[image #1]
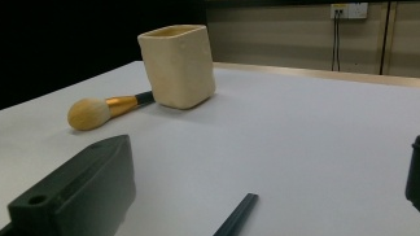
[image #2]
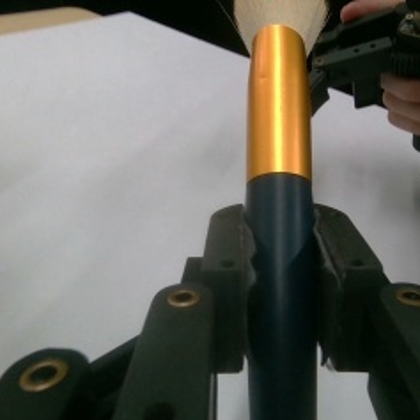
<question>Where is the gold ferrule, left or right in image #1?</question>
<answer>left</answer>
